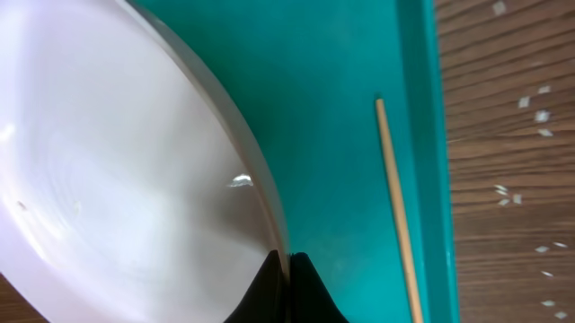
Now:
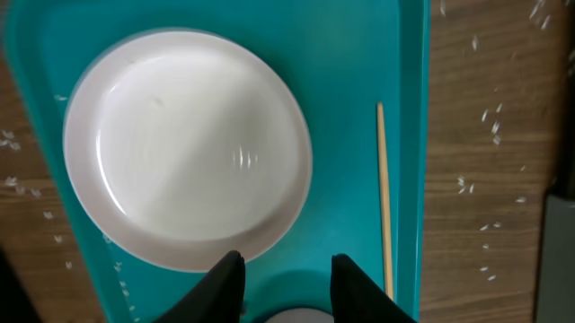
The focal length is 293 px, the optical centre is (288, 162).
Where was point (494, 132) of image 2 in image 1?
[540, 121]
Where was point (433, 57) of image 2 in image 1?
[443, 32]
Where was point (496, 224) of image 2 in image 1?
[559, 243]
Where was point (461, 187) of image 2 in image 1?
[502, 196]
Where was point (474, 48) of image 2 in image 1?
[498, 11]
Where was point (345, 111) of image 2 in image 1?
[336, 113]
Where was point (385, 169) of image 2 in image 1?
[396, 180]
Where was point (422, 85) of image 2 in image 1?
[431, 68]
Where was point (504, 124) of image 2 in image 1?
[555, 108]
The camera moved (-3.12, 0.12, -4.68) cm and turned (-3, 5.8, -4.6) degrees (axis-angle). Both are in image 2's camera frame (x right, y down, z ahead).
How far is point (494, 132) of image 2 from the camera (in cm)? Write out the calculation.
In image 1: (540, 121)
Lens distortion: small
Without the rotation = (540, 121) rotated by (3, -5.8, 4.6) degrees = (497, 127)
Shift in y = 127 − 132 = -5 px, too small to triangulate
Depth by eye ≈ 23.9 cm
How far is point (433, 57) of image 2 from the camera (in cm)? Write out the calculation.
In image 1: (443, 32)
Lens distortion: small
Without the rotation = (443, 32) rotated by (3, -5.8, 4.6) degrees = (420, 32)
Shift in y = 32 − 57 = -25 px
Pixels from centre = 32 − 162 = -130 px
Depth = (focal length × move down − pixels from centre × move ahead) ÷ shift = (293 × 0.12 − (-130) × (-4.68)) ÷ (-25) = (35.16 − 608.4) ÷ (-25) = -573.24 ÷ (-25) = 22.9 cm
